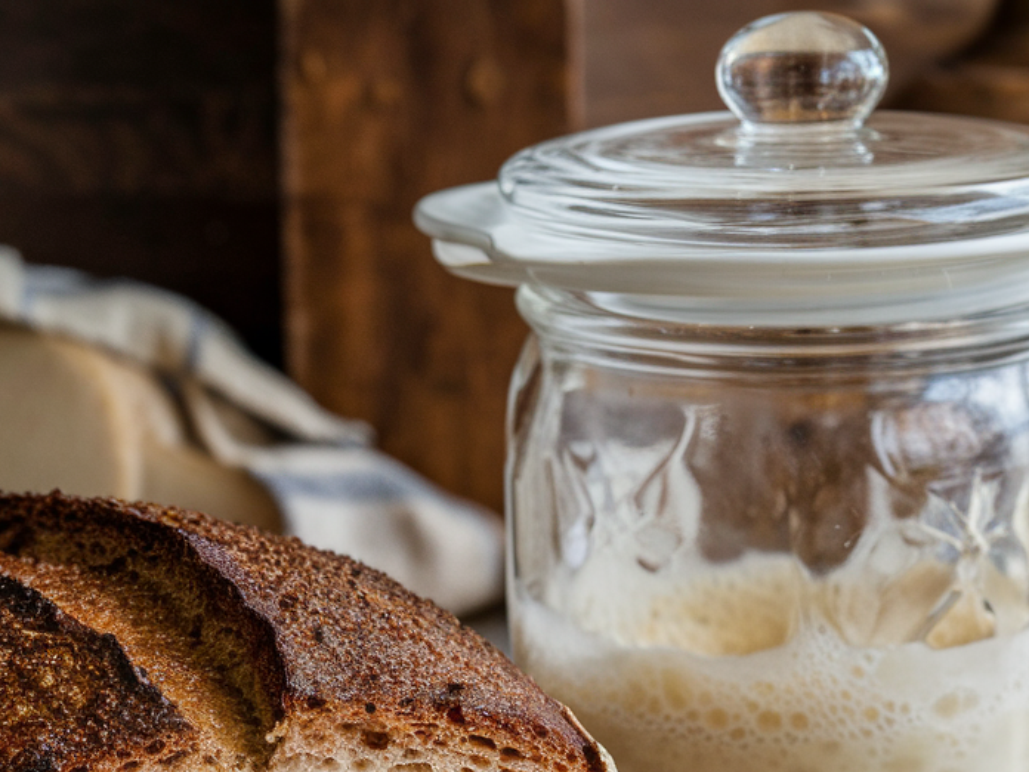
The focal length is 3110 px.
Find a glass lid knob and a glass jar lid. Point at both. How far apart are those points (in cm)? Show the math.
Glass lid knob: at (803, 71), depth ≈ 55.5 cm
Glass jar lid: at (803, 156), depth ≈ 55.0 cm
Gap across the image ≈ 1.6 cm
Depth gap = 55.5 − 55.0 = 0.5 cm
Total distance = √(gap across the image² + depth gap²) = √(1.6² + 0.5²) = 1.7 cm
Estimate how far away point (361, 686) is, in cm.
50.0
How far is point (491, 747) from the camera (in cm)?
50.3
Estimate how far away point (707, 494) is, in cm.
57.6
